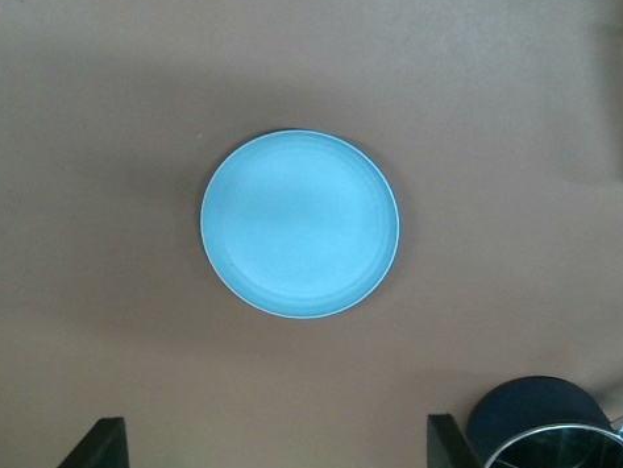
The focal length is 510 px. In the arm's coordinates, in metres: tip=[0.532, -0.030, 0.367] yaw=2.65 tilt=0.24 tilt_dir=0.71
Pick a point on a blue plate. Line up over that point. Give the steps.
Blue plate: pixel (298, 223)
Spot straight below the gripper: (330, 173)
Offset right in the image ≈ -0.033 m
Offset up in the image ≈ -0.053 m
Image right, in the arm's axes = (cos(yaw), sin(yaw)) = (cos(2.65), sin(2.65)) = (-0.882, 0.472)
Image up, in the arm's axes = (-sin(yaw), cos(yaw)) = (-0.472, -0.882)
Move = offset right × image right + offset up × image up = -0.033 × (-0.882, 0.472) + (-0.053) × (-0.472, -0.882) = (0.054, 0.031) m
New position = tip + move = (0.532, -0.030) + (0.054, 0.031) = (0.586, 0.001) m
Distance to move = √(0.054² + 0.031²) = 0.062 m
Already lined up (within 0.02 m)? 0.062 ≥ 0.02, so no
